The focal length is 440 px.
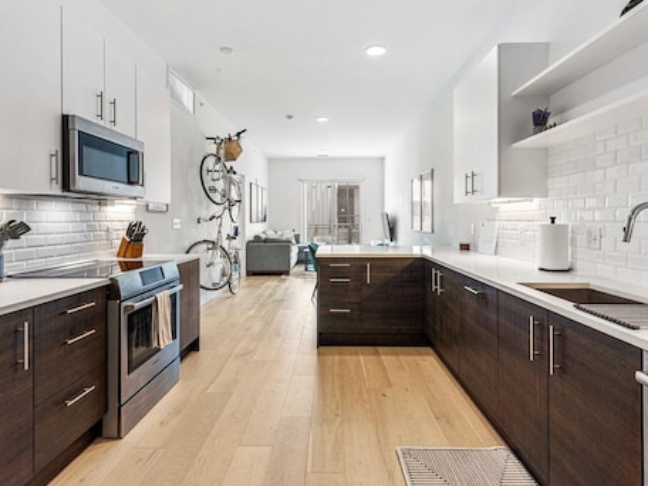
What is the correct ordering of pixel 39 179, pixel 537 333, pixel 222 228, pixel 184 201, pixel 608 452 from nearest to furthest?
pixel 608 452, pixel 537 333, pixel 39 179, pixel 184 201, pixel 222 228

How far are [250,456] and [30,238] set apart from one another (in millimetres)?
1810

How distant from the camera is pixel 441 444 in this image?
7.61ft

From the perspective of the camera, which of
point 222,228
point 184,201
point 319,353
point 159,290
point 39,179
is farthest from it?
point 222,228

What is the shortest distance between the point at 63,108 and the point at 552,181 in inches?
119

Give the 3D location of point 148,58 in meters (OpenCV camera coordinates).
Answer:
(-1.66, -1.75, 4.10)

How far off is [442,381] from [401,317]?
2.66 ft

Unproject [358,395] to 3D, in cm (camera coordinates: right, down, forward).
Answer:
(23, 99, 295)

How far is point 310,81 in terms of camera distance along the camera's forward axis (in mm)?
5167

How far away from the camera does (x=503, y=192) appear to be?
292cm

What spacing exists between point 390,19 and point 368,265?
2062mm

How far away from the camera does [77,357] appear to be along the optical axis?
6.86 feet

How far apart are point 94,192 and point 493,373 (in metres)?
2.49

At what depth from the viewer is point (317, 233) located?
12.0 meters

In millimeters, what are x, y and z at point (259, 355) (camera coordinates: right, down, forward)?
(-542, 941, 3774)

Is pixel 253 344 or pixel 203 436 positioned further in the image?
pixel 253 344

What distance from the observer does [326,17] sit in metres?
3.48

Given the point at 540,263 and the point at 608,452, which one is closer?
the point at 608,452

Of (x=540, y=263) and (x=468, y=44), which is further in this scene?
(x=468, y=44)

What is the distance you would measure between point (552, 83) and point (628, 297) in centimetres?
139

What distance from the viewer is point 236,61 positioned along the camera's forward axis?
4.48m

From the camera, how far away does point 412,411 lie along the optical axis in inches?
107

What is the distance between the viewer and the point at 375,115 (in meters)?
6.92
